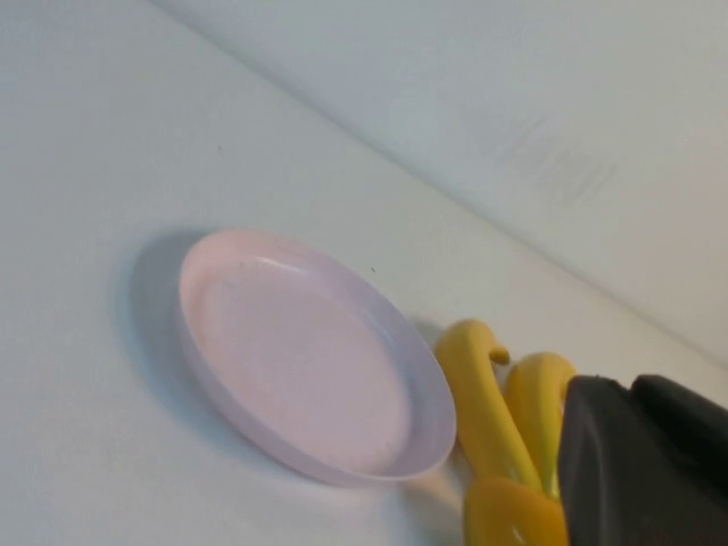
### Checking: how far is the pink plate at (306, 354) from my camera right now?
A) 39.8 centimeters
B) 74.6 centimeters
A)

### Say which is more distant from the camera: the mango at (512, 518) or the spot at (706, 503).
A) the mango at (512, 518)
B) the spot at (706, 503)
A)

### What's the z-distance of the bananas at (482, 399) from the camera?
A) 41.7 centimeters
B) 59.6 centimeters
A)

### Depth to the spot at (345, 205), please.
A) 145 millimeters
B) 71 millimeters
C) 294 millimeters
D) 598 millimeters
D)

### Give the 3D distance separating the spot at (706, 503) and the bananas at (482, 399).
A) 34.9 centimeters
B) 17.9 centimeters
A)

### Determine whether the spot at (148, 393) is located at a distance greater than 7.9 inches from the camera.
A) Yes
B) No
A)

